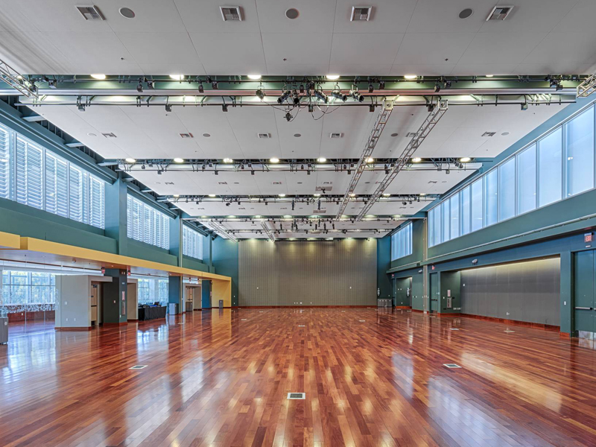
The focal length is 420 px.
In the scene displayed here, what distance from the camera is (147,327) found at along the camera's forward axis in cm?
1783

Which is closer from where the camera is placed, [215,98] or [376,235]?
[215,98]

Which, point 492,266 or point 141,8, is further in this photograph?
point 492,266

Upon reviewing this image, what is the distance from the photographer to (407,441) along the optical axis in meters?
4.07

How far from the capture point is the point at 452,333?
14.4m

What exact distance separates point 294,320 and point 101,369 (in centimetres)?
1407

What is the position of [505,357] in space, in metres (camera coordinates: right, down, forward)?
(4.56, 2.94, 9.14)

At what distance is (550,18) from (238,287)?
3458 cm

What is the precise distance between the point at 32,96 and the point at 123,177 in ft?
32.3

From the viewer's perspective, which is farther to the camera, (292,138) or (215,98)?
(292,138)

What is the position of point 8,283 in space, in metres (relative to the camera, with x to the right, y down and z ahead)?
(-14.86, 3.08, 21.38)

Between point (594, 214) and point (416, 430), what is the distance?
9.89 m

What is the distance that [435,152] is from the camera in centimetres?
1376

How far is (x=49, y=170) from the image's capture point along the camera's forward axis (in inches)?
568

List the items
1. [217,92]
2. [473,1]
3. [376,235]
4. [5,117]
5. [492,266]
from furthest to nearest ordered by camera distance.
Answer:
[376,235]
[492,266]
[5,117]
[217,92]
[473,1]

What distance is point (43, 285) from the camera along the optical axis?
78.1 ft

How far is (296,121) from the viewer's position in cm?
1101

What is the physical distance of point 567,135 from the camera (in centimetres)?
1288

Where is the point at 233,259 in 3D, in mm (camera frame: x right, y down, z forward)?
(-6058, 3396, 39125)

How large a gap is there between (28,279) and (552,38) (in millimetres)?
25391

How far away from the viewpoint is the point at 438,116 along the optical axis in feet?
34.3

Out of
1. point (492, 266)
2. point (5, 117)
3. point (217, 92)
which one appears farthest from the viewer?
point (492, 266)

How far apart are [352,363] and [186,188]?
505 inches
